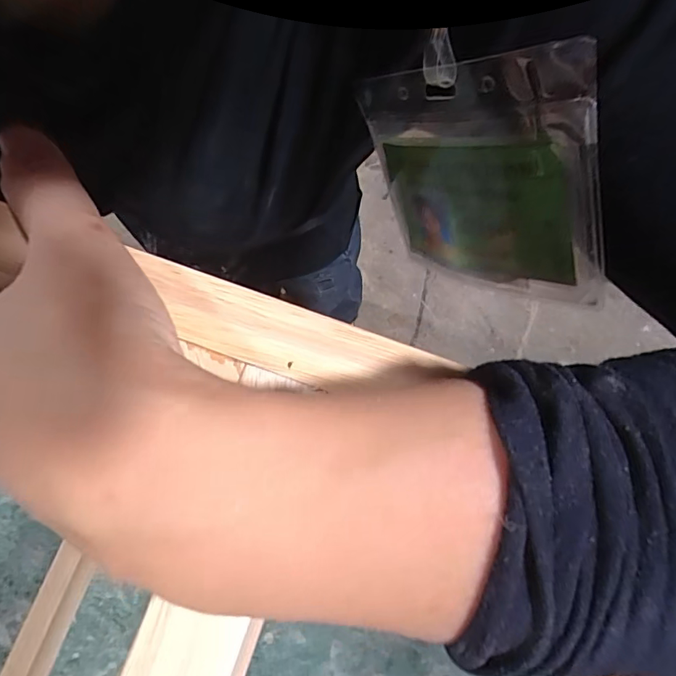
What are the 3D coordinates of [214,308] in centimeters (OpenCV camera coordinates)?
(-3.8, -0.9, 14.6)

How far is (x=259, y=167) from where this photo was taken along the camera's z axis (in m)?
0.231

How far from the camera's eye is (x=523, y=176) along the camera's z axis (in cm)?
14.3

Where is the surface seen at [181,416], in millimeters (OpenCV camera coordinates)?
(-30, 15, 91)

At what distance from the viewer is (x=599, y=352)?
1.400m

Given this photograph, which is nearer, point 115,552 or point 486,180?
point 115,552

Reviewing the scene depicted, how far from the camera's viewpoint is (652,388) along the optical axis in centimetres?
9.7

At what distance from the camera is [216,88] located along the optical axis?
195mm

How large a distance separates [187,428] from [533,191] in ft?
0.397

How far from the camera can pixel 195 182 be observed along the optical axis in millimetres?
232

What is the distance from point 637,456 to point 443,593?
0.143 feet

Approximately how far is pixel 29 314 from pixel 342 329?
0.082 m

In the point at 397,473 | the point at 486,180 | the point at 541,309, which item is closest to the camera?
the point at 397,473

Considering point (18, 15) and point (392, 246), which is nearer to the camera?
point (18, 15)

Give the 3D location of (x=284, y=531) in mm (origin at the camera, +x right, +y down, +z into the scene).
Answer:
(-10, 35, 86)

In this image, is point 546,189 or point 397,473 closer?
point 397,473

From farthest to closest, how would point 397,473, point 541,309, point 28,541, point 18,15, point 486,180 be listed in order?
point 541,309 > point 28,541 > point 18,15 > point 486,180 > point 397,473

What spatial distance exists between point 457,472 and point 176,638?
0.095m

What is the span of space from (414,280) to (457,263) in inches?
51.24

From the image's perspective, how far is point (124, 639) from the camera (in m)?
0.625

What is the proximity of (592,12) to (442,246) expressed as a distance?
0.296 feet

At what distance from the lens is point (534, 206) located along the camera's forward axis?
0.148 metres

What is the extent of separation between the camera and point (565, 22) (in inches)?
5.36
